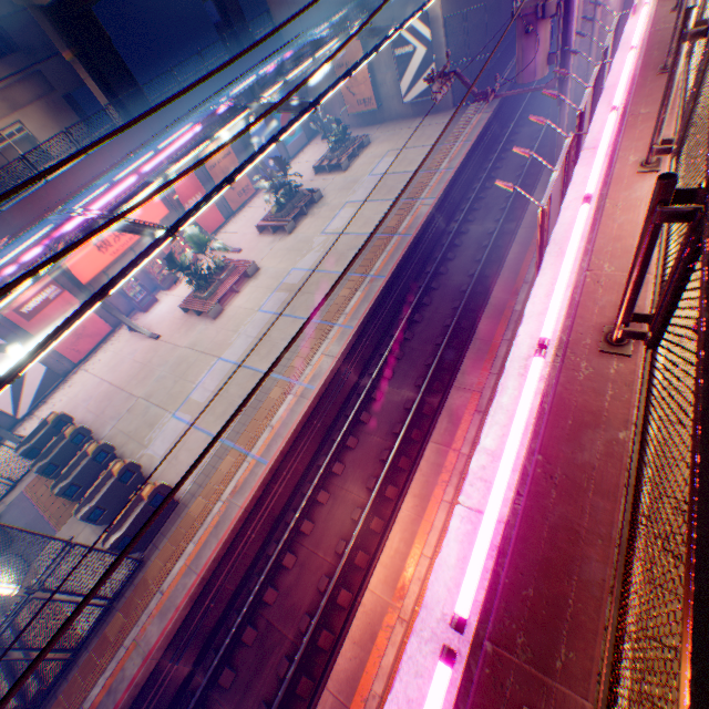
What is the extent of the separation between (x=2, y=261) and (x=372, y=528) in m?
14.2

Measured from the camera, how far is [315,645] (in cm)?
916

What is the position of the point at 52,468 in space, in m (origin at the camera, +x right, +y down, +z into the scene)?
(-11.76, 4.42, 13.81)

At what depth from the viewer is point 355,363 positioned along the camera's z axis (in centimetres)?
1415

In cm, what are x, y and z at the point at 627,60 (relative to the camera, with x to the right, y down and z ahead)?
(460, -495, 597)

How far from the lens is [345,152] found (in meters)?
24.7

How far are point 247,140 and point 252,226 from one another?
19.4 feet

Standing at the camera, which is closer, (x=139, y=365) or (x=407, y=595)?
(x=407, y=595)

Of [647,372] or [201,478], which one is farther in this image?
[201,478]

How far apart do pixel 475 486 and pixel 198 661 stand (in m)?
11.5

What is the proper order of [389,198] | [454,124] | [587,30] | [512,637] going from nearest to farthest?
[512,637], [587,30], [389,198], [454,124]

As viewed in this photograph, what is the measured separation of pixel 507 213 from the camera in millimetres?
17297

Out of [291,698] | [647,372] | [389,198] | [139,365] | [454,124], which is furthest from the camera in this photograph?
[454,124]

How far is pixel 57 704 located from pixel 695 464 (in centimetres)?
1476

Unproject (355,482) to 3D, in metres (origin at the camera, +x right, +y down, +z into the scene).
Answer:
(0.02, 4.16, 11.54)

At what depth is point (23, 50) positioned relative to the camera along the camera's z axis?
97.4 feet

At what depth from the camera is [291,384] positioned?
1344cm

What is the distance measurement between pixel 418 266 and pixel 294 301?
619 cm

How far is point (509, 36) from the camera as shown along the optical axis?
30.5 m

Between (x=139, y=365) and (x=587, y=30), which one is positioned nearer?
(x=587, y=30)

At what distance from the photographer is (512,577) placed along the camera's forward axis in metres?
2.05

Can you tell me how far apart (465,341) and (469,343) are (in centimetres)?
59

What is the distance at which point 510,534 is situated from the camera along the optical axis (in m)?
3.00
